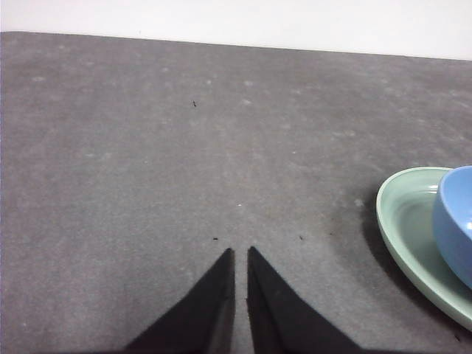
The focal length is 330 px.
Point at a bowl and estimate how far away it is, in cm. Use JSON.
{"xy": [454, 222], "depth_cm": 22.8}
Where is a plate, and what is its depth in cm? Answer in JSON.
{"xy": [402, 222], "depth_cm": 31.4}
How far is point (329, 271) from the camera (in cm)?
25.9
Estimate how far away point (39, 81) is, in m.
0.461
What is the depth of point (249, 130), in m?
0.421
